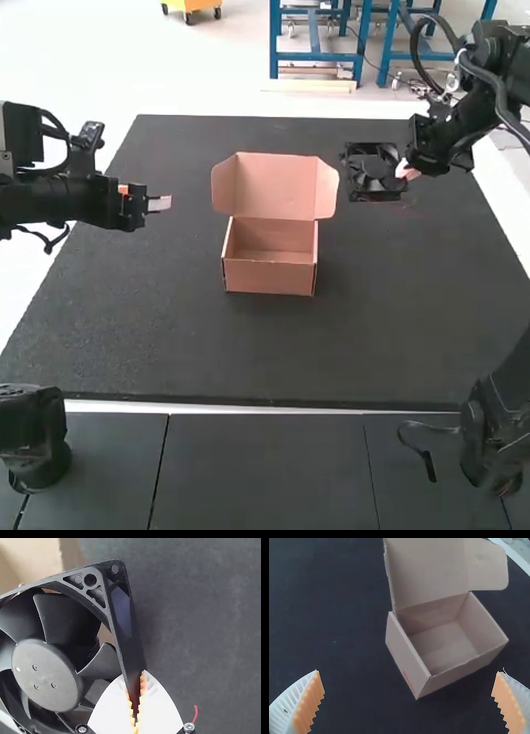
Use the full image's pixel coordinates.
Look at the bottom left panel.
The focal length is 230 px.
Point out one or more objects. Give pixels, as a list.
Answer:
- fan (61, 656)

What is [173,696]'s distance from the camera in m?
0.346

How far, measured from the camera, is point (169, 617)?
13.64 inches

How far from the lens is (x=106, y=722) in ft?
0.340

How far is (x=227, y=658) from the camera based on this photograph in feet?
1.033

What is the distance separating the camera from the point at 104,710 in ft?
0.366

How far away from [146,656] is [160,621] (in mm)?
60

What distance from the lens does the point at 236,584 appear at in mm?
307

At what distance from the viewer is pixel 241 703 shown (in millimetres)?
304

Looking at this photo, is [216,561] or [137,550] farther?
[137,550]

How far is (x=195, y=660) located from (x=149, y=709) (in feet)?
0.774

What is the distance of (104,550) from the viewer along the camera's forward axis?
387 mm

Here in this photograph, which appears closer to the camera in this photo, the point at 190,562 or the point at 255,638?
the point at 255,638

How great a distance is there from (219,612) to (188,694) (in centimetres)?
13.5

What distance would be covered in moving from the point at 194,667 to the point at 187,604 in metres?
0.098

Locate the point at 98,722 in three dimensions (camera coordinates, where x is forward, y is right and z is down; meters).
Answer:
(0.103, -0.017, 0.040)

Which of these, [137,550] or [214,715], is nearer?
[214,715]

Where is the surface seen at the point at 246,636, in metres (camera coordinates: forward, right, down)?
(0.303, 0.171, -0.007)
